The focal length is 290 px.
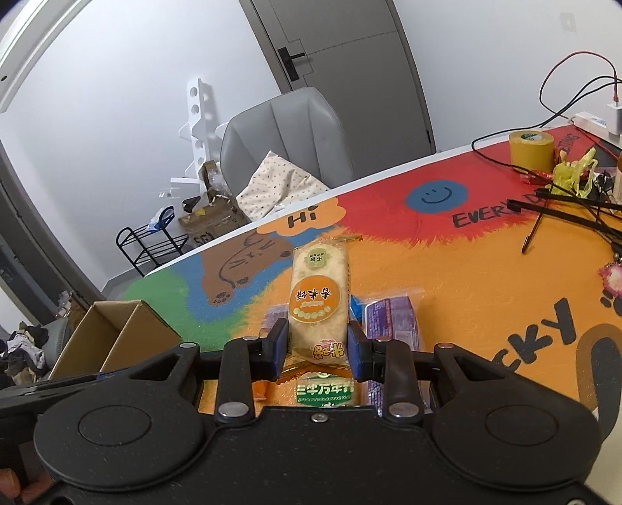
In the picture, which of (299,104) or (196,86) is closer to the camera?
(299,104)

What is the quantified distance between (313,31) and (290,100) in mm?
919

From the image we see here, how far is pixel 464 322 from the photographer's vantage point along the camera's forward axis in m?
0.235

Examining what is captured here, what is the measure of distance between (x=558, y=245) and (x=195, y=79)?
1.942 meters

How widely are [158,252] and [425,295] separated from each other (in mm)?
2440

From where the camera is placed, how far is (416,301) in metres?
0.275

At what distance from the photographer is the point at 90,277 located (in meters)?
2.241

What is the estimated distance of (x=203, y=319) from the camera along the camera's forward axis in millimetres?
376

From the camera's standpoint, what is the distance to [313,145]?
3.220ft

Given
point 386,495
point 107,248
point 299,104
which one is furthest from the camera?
point 107,248

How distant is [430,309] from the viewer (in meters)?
0.262

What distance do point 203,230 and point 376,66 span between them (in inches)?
61.03

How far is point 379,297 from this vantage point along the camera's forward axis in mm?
299

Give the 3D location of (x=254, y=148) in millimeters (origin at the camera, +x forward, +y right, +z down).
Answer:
(1009, -242, -401)

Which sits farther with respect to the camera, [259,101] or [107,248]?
[107,248]

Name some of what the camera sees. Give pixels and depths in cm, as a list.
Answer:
- long rice cracker pack (319, 299): 13.3 cm
- green-labelled packet (325, 392): 21.2 cm

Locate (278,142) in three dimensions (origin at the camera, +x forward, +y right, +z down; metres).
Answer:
(1.013, -0.154, -0.421)

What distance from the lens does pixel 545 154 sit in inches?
12.45
